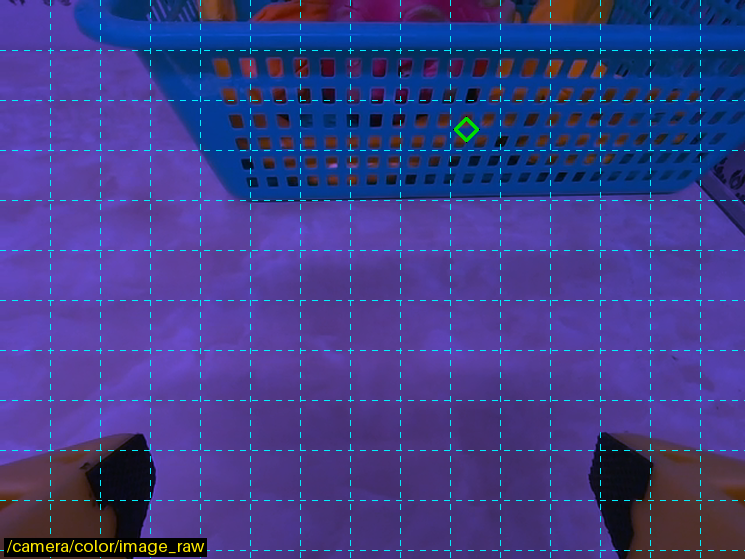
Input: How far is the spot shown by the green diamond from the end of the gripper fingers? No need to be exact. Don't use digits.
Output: one hundred seventy-four millimetres
